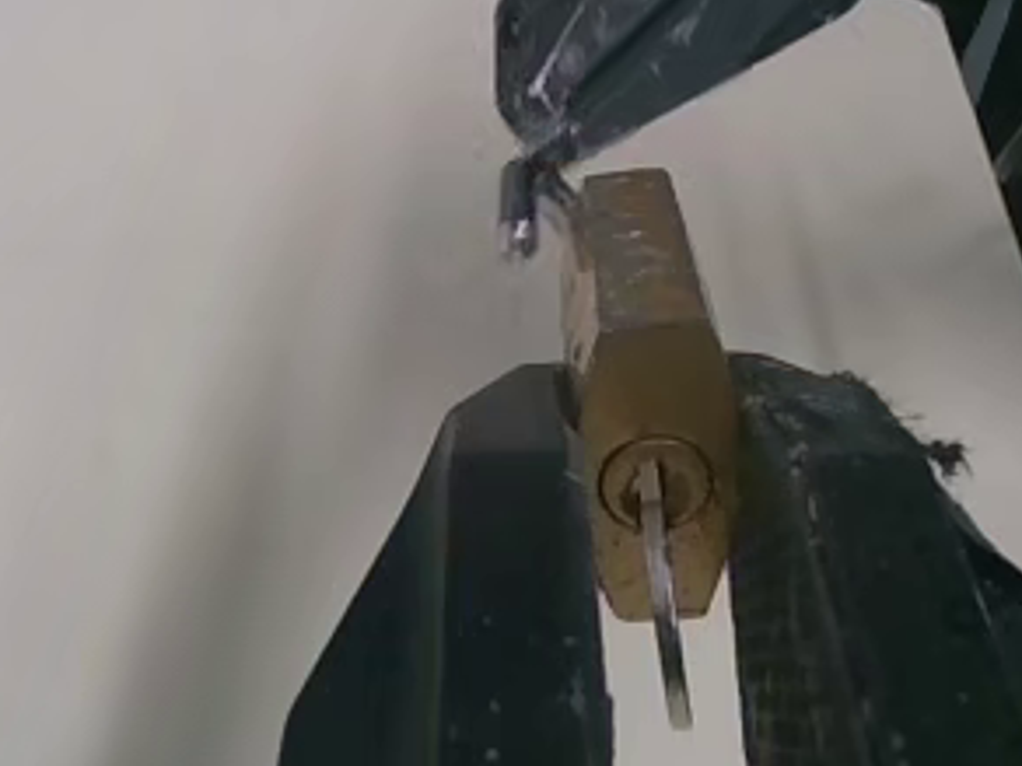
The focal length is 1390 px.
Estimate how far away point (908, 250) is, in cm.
43.8
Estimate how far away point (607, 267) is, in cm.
10.0
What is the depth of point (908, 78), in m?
0.533
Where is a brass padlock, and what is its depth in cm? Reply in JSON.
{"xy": [638, 389], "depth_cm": 9.3}
